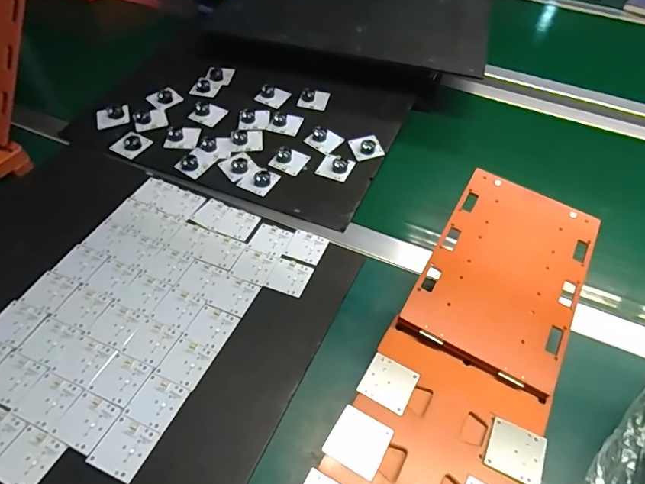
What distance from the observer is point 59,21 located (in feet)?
3.484

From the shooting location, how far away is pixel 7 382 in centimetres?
44.9

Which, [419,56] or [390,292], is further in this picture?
[419,56]

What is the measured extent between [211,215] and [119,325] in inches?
6.93

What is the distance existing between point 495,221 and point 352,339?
0.216m

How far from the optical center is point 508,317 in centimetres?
42.5

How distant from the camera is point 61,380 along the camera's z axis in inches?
17.74

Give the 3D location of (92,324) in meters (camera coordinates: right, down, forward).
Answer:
(-0.245, 0.089, 0.488)

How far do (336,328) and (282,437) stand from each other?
125 millimetres

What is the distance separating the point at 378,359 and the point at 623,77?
45.58 inches

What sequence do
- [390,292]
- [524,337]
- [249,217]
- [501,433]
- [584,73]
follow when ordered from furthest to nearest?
[584,73] → [249,217] → [390,292] → [524,337] → [501,433]

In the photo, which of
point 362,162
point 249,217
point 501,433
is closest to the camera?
point 501,433

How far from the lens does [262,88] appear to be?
720 millimetres

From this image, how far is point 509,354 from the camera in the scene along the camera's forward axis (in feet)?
1.333

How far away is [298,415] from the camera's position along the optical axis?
42.9 centimetres

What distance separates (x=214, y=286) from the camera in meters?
0.519

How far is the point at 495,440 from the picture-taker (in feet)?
1.223

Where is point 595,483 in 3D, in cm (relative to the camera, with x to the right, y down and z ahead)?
(23.9, 21.2, 35.8)

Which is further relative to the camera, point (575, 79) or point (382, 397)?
point (575, 79)

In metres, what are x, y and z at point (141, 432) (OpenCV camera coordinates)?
(-0.166, 0.177, 0.417)

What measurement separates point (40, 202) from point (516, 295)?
25.76 inches

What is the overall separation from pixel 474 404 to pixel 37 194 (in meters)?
0.644

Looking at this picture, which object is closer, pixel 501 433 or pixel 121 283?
pixel 501 433
